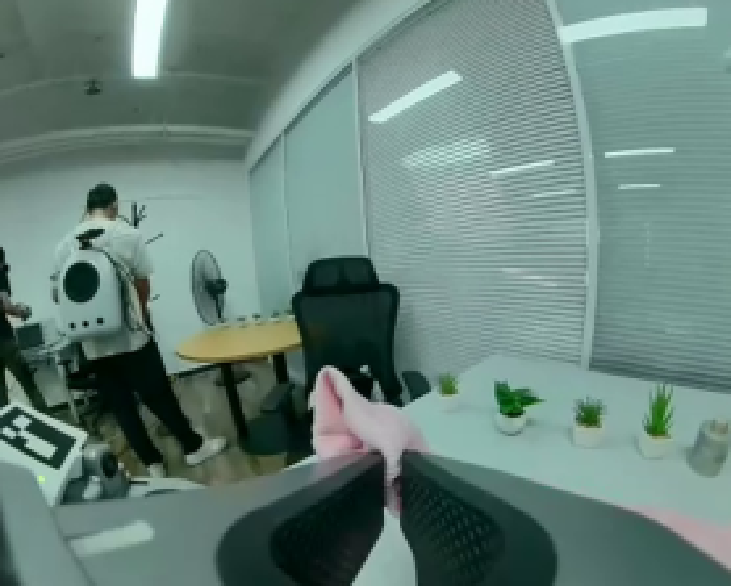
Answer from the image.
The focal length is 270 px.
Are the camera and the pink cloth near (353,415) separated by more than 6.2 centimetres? yes
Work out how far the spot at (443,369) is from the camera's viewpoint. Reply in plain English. Maybe 117.3 centimetres.
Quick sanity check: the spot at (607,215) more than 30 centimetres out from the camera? yes
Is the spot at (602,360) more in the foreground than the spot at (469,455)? no
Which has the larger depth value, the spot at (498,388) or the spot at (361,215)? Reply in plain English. The spot at (361,215) lies farther out.
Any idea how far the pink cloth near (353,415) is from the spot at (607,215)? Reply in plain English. About 92.7 centimetres apart.
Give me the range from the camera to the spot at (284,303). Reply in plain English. Its depth is about 265.0 centimetres.
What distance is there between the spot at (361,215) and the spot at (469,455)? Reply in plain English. approx 132.9 centimetres
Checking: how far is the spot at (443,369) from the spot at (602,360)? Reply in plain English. ~67.6 centimetres
